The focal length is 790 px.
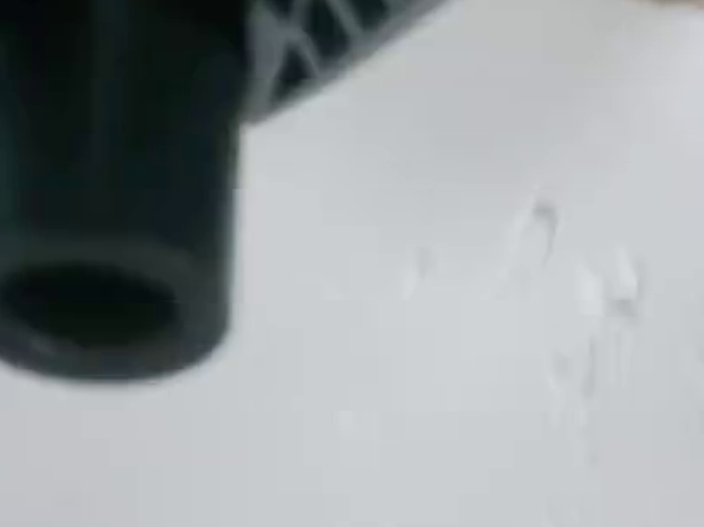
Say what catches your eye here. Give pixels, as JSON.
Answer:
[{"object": "black sleeve", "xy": [96, 108]}]

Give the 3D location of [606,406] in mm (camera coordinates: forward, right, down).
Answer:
(300, 92, 52)

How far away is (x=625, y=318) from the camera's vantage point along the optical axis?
11.63 inches

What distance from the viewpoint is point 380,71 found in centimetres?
26.2

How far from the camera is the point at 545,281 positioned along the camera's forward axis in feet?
0.942

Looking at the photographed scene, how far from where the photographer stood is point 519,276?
0.934 feet

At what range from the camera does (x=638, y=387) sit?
301 mm

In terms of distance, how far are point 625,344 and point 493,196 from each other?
0.244 ft

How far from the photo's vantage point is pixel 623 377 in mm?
299

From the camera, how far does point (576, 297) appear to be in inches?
11.43

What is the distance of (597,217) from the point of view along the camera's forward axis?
0.942 ft

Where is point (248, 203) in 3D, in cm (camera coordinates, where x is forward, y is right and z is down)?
(26.0, -3.4, -2.0)
